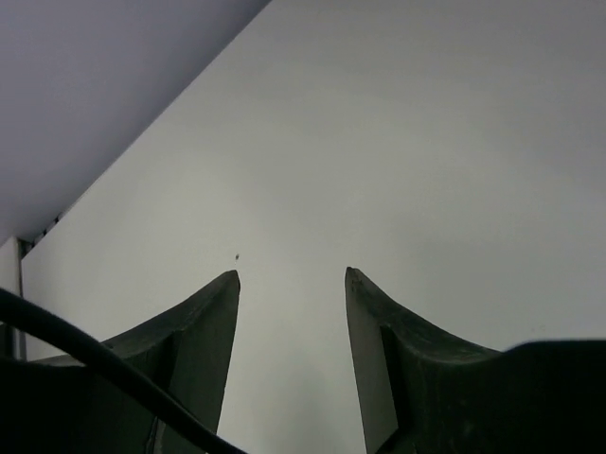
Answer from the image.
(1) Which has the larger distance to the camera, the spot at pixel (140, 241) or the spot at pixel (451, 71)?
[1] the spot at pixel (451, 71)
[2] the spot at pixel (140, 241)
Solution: 2
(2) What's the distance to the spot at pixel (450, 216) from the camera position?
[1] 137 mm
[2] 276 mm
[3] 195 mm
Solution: 2
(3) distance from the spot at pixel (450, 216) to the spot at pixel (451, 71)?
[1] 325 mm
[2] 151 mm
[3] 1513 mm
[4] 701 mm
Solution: 2
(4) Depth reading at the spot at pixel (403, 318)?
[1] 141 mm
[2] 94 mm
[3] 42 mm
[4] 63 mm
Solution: 2
